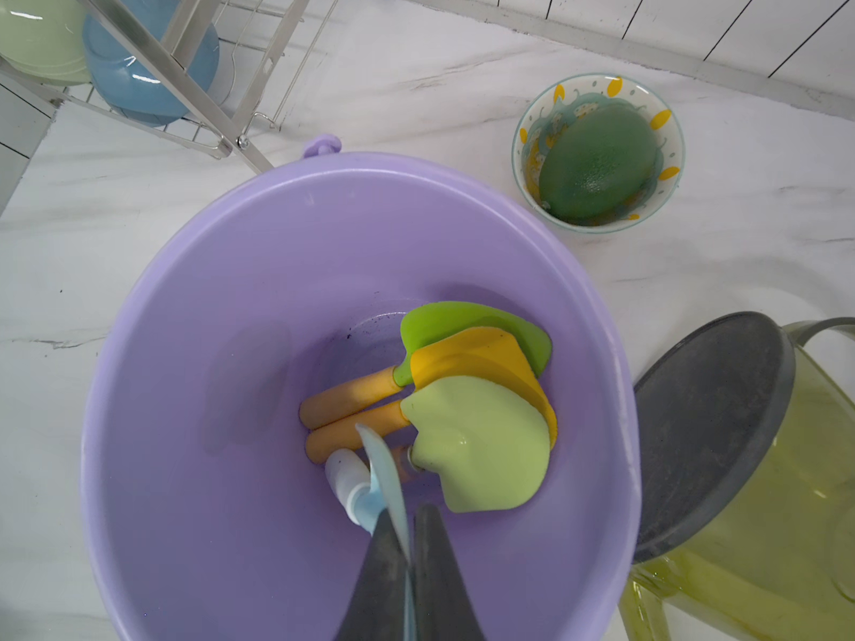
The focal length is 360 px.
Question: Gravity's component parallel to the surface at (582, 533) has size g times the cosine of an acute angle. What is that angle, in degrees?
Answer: 9°.

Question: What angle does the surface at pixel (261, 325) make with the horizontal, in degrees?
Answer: 85°.

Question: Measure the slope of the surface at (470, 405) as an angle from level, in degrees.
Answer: 20°.

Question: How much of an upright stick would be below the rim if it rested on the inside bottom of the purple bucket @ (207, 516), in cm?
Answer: 17.0 cm.

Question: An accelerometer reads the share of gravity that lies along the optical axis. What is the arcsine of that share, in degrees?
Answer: 80°.

